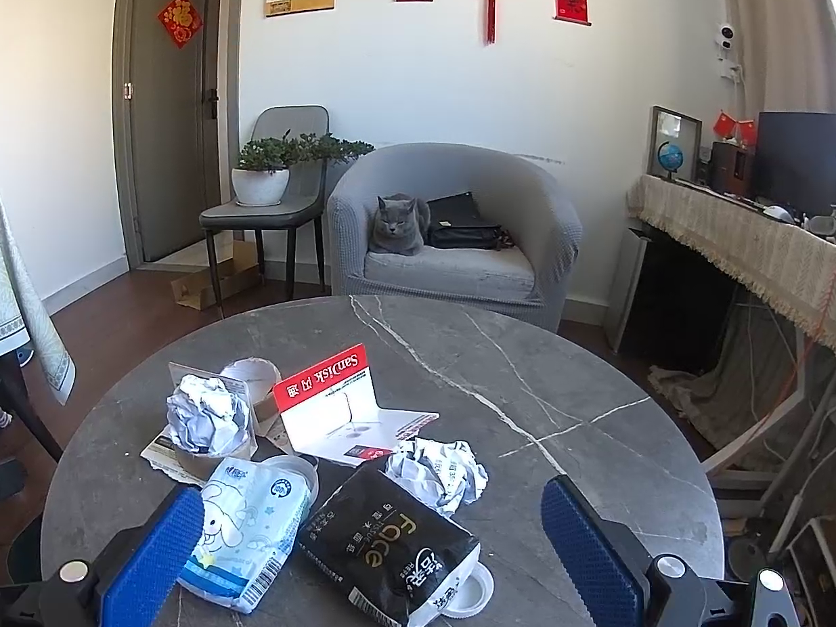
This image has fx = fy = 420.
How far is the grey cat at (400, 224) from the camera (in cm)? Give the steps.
Real size ≈ 16.3 cm
Edges: (396, 253), (406, 195)
Size in the image = √((406 − 396)² + (253 − 195)²) = 59 px
Depth = focal length × real size ÷ size in the image = 420 × 16.3 ÷ 59 = 116.0 cm
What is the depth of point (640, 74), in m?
1.08
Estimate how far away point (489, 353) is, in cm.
38.2
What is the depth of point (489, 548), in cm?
20.3
